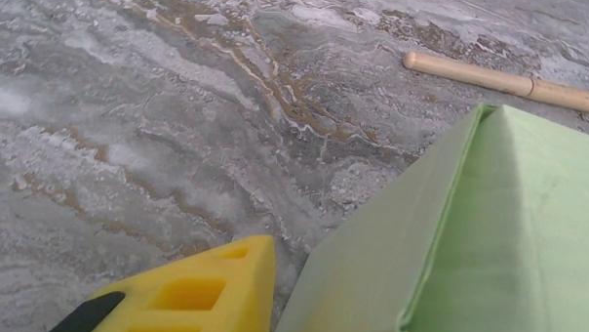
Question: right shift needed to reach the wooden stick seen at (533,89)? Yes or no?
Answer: Yes.

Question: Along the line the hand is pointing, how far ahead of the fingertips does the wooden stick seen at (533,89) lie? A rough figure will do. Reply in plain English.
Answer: The remaining forward travel before the fingers are even with the wooden stick seen at (533,89) is 14 centimetres.

